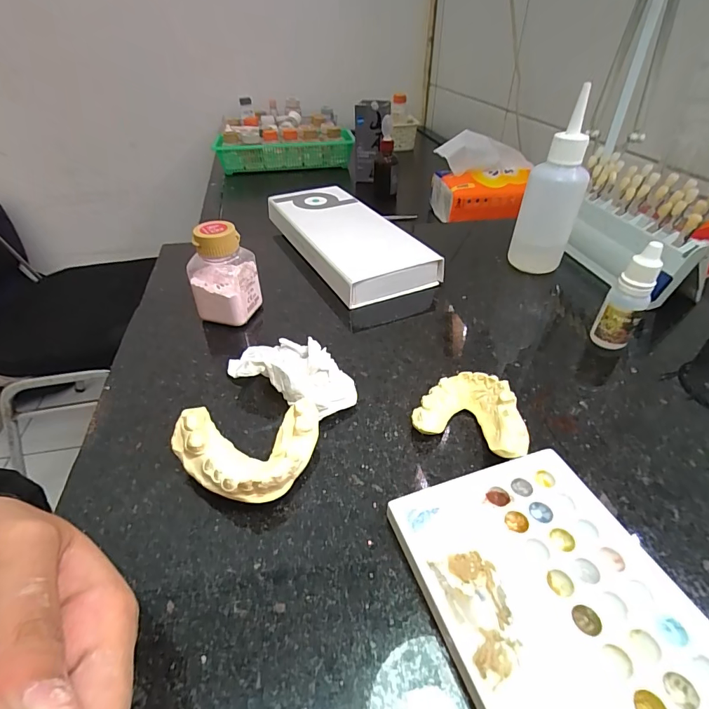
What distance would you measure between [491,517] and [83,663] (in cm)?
15.6

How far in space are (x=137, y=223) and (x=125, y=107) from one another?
352 millimetres

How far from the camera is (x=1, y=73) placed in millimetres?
1068

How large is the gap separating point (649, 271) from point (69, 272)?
4.231ft

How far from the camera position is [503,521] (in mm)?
186

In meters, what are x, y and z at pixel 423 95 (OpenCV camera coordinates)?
(0.196, -0.738, 1.160)

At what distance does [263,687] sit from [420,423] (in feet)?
0.44

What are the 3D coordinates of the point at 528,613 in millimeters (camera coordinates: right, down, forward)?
(66, 98, 157)

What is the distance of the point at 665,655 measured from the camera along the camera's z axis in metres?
0.15

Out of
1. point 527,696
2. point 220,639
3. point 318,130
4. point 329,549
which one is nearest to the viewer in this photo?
point 527,696

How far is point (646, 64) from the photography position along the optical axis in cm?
39.3

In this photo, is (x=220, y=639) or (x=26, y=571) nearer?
(x=26, y=571)

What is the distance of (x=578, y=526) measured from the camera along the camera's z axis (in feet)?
0.60

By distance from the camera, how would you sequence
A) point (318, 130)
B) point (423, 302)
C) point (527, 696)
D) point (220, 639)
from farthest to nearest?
point (318, 130)
point (423, 302)
point (220, 639)
point (527, 696)

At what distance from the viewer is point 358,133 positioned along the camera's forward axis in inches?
31.58

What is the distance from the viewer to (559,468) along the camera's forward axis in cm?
20.7

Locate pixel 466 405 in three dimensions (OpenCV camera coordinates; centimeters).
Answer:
(6.8, 3.1, 24.8)

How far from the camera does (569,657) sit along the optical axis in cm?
14.7

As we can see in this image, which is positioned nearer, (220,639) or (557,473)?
(220,639)

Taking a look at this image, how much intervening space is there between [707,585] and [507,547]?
0.279ft

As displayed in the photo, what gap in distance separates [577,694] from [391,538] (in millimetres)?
82

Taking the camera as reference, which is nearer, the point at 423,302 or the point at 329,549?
the point at 329,549

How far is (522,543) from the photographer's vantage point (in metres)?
0.18
